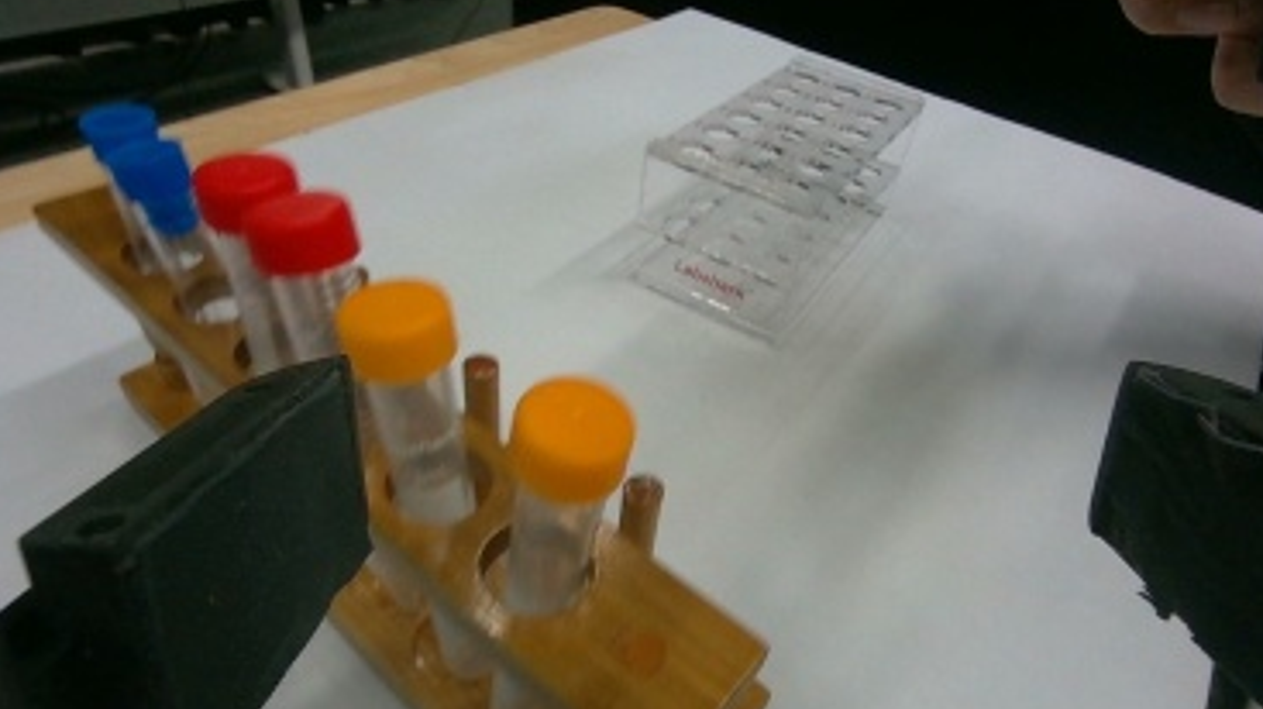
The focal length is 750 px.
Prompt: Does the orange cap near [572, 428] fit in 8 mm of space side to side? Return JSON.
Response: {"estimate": false}

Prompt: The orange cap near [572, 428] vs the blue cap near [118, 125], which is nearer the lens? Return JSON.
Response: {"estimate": "orange cap"}

